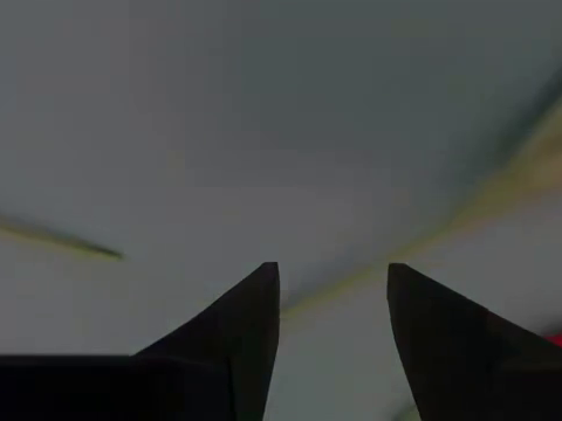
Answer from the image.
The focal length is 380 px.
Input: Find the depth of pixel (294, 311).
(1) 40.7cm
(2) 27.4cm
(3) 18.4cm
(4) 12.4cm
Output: 3
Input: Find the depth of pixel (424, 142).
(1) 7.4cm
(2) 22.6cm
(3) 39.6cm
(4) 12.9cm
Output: 4
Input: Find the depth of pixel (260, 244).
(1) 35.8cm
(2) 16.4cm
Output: 2
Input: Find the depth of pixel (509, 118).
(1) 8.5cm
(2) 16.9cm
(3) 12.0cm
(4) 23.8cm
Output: 3
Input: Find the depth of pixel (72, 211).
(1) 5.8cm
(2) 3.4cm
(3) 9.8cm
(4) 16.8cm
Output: 4
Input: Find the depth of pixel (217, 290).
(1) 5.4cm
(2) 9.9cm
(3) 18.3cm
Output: 3
